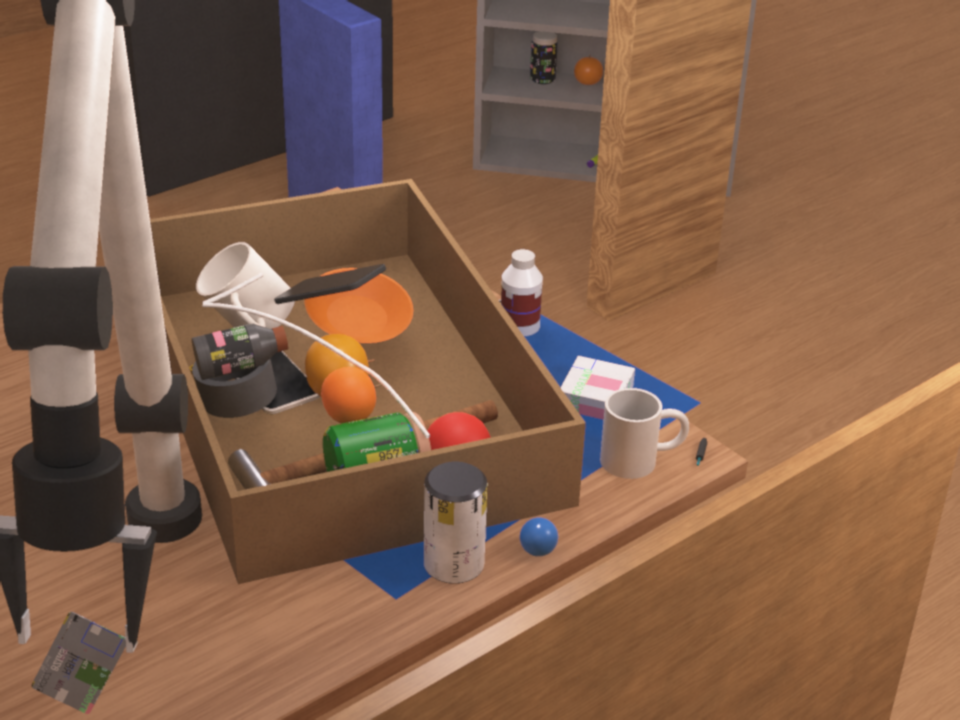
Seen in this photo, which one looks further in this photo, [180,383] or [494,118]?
[494,118]

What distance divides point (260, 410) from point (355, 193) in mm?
385

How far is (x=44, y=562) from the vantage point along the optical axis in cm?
169.8

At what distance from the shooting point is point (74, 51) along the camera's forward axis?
1265 millimetres

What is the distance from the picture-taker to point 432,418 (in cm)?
188.7

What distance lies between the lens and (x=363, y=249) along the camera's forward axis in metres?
2.215

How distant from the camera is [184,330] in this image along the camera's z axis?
2071mm

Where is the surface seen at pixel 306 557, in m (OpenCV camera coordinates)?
(-0.188, 0.214, 1.692)

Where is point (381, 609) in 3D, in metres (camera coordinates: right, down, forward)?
(-0.104, 0.264, 1.652)

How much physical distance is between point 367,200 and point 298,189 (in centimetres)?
134.0

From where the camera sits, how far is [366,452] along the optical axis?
174.4cm

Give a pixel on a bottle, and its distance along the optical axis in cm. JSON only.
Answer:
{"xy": [522, 292], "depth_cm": 204.7}

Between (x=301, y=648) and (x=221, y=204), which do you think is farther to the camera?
(x=221, y=204)

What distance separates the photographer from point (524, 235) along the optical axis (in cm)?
352.9

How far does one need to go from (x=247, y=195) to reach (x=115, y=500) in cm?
249.3

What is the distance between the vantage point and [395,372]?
78.93 inches

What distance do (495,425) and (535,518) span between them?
0.737ft

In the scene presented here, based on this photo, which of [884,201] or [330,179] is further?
[884,201]
